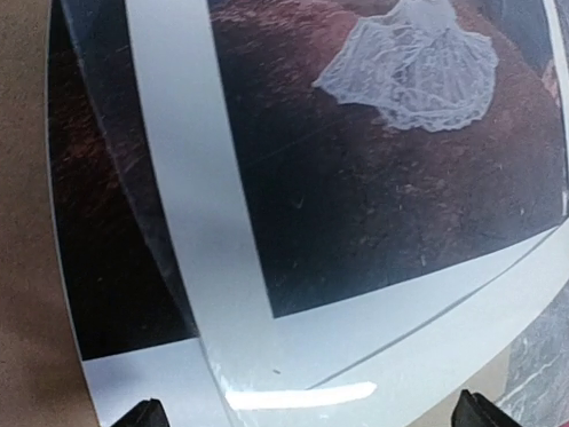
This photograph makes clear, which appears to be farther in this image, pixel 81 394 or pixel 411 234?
pixel 411 234

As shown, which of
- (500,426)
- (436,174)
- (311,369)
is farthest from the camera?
(436,174)

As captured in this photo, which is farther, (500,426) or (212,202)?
(212,202)

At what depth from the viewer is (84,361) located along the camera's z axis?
9.8 centimetres

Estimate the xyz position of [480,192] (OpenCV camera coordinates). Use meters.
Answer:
(0.095, -0.010, 0.176)

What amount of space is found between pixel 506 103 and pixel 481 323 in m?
0.12

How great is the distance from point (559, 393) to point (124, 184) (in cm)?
39.7

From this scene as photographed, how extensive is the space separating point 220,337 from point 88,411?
0.160 ft

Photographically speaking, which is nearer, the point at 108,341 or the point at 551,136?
the point at 108,341

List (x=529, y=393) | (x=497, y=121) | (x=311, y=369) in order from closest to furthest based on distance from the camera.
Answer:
1. (x=311, y=369)
2. (x=497, y=121)
3. (x=529, y=393)

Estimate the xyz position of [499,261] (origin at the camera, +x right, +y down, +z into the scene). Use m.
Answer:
(0.116, 0.026, 0.189)

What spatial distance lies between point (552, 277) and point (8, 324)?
30.3 centimetres

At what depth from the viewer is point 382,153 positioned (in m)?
0.14

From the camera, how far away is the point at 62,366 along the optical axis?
9.4 cm

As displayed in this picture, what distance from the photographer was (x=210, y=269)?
11.5cm

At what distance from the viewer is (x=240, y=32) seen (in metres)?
0.11

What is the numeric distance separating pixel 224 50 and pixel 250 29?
1.2 centimetres

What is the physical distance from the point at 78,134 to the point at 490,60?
0.635 feet

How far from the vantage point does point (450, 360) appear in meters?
0.17

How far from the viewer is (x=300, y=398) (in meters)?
0.13

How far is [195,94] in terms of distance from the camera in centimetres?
10.9

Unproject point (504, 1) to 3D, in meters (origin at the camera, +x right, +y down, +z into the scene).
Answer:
(0.130, -0.128, 0.186)

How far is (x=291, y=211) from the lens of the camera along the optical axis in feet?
0.41
